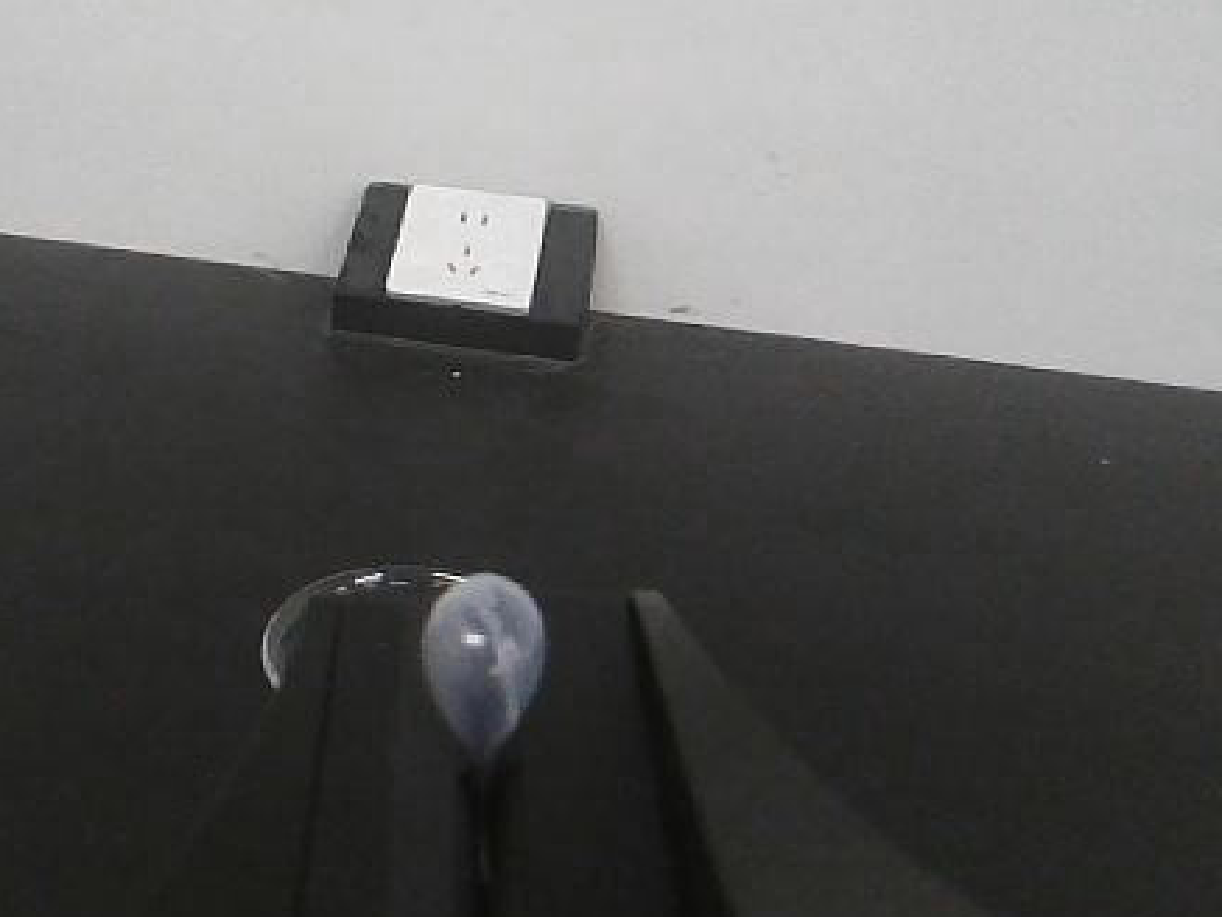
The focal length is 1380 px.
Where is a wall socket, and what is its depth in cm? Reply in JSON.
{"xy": [468, 247], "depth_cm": 80.8}
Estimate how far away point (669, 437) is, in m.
0.698
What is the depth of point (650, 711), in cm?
10.1
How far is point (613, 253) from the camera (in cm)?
84.6
